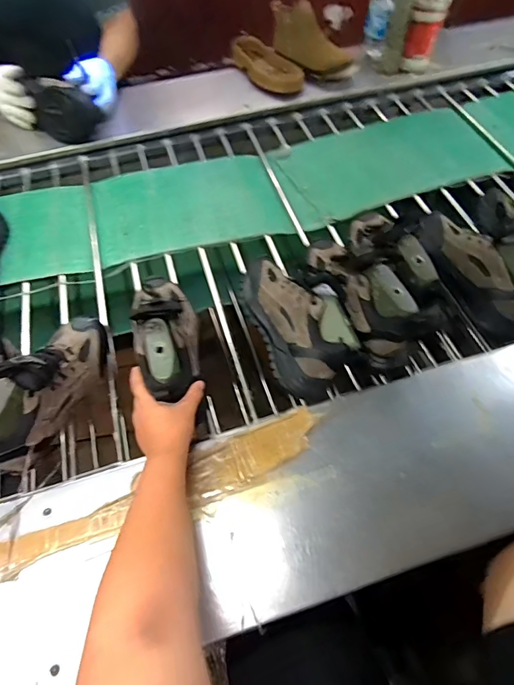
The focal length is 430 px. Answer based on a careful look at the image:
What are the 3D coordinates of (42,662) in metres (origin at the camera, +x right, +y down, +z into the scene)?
(-0.244, 0.364, 0.488)

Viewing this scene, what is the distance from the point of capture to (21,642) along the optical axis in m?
0.50

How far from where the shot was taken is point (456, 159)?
106.3 centimetres

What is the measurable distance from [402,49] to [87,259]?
3.479 feet

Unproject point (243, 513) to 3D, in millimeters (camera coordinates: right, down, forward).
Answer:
(-18, 226, 566)

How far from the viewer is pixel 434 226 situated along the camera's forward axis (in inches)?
33.91

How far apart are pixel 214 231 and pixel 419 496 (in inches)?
25.85

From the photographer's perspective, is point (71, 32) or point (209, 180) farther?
point (71, 32)

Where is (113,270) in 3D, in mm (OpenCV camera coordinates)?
(-293, -146, 877)

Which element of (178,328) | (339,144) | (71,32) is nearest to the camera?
(178,328)

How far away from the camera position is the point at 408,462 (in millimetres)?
611

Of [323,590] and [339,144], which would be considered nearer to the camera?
[323,590]

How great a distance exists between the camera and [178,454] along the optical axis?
0.54 metres

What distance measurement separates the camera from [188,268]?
132.6 centimetres

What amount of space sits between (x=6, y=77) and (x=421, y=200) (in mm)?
1060

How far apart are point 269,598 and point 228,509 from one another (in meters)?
0.11

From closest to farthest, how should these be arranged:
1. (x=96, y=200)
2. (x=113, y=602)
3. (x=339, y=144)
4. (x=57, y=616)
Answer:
1. (x=113, y=602)
2. (x=57, y=616)
3. (x=96, y=200)
4. (x=339, y=144)

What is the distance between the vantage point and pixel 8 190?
1.06 metres

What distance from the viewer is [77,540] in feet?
1.84

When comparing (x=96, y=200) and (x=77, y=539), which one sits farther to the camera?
(x=96, y=200)

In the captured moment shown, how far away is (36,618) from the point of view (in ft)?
1.68

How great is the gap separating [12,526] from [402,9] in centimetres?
144.7

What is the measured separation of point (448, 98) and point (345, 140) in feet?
1.23
